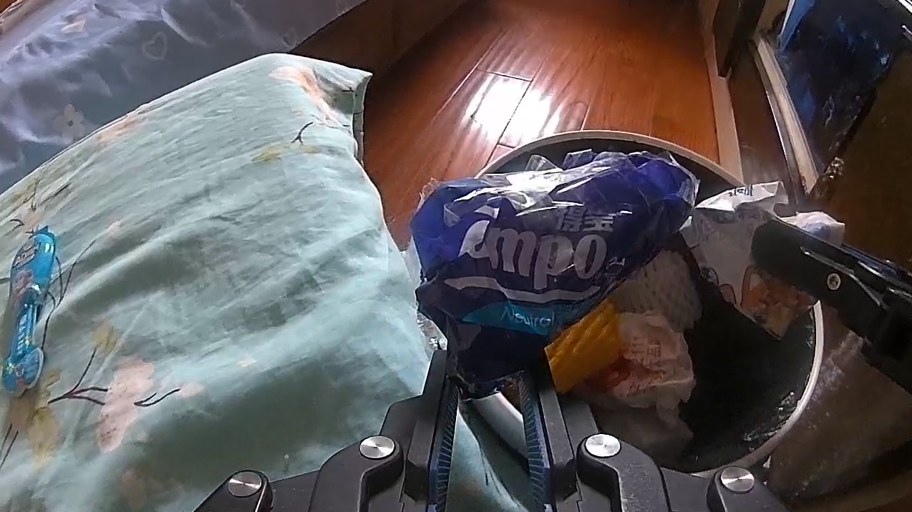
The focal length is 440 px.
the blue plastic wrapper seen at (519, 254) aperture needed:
4 cm.
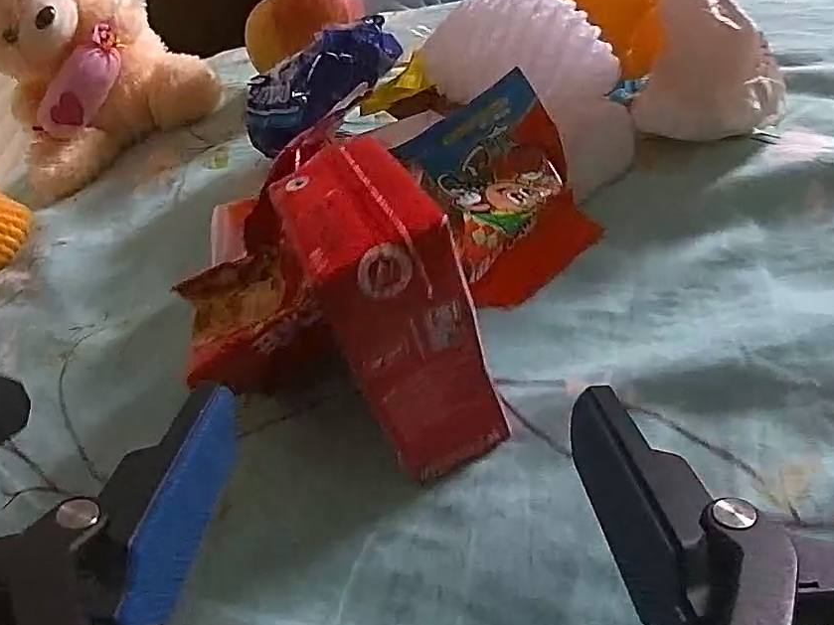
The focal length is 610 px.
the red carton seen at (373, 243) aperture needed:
3 cm.
